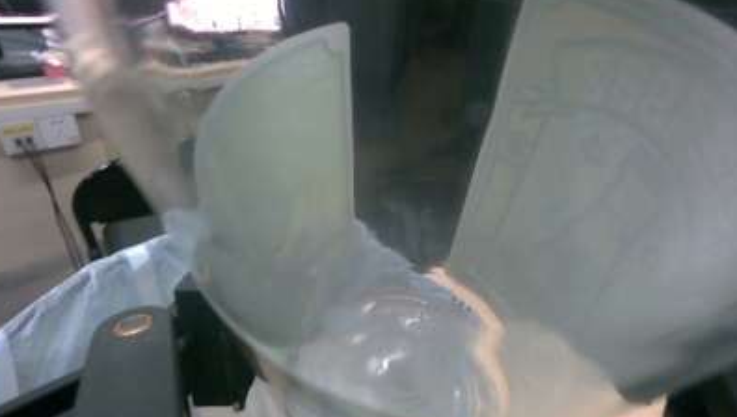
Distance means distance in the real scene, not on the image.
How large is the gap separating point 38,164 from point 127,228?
1.986ft

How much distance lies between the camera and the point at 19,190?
1170 mm

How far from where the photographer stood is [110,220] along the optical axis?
0.803 m

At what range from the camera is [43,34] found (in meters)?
1.398

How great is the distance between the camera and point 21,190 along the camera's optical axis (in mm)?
1173

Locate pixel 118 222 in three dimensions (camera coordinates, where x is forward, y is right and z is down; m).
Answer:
(0.814, -0.507, 0.028)

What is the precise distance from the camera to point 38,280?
1321mm

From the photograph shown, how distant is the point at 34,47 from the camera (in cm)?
140.1

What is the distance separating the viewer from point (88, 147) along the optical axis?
1239 mm

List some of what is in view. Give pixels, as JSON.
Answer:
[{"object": "bottle", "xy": [399, 354]}]

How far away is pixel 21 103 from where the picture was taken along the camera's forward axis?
3.547ft

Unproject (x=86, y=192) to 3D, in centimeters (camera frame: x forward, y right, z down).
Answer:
(73.4, -51.6, -2.9)
